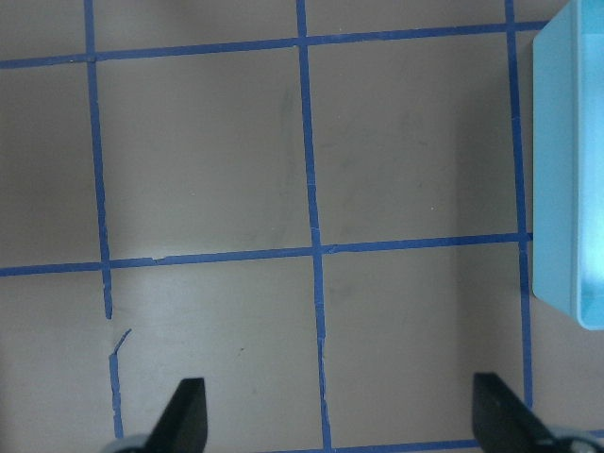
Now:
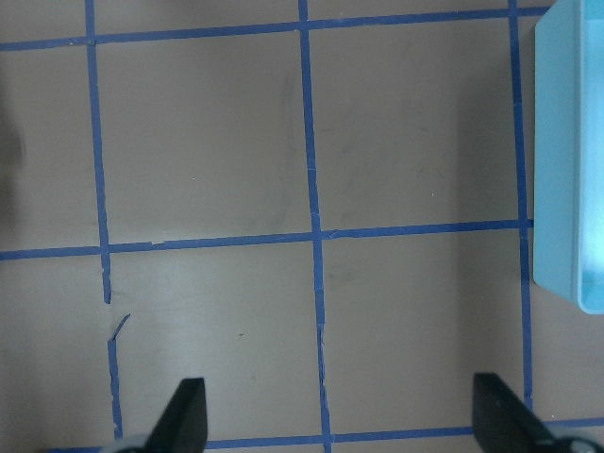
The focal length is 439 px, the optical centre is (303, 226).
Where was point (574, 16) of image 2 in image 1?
[571, 33]
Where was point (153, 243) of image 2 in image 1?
[153, 259]
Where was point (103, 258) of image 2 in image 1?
[104, 273]
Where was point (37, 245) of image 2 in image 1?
[38, 261]
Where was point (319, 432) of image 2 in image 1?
[320, 446]
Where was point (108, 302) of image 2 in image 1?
[109, 317]
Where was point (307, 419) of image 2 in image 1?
[308, 433]
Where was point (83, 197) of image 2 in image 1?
[84, 213]
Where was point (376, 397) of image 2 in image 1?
[376, 411]
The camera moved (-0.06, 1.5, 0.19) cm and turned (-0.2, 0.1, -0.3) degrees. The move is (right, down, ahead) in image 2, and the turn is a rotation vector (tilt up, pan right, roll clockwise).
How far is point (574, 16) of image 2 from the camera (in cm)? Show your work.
Match in image 1: (571, 33)
Lens distortion: small
With the camera's turn undone = (571, 33) rotated by (0.2, -0.1, 0.3) degrees = (571, 33)
Disparity in y = 33 − 16 = 17 px
Pixels from centre = 33 − 226 = -193 px
Depth = (focal length × move down − pixels from centre × move ahead) ÷ disparity = (439 × 1.5 − (-193) × 0.19) ÷ 17 = (658.5 − (-36.67)) ÷ 17 = 695.17 ÷ 17 = 40.9 cm
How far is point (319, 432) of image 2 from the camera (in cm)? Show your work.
Match in image 1: (320, 446)
Lens distortion: small
With the camera's turn undone = (320, 446) rotated by (0.2, -0.1, 0.3) degrees = (318, 444)
Disparity in y = 444 − 432 = 12 px
Pixels from centre = 444 − 226 = 218 px
Depth = (focal length × move down − pixels from centre × move ahead) ÷ disparity = (439 × 1.5 − 218 × 0.19) ÷ 12 = (658.5 − 41.42) ÷ 12 = 617.08 ÷ 12 = 51.4 cm
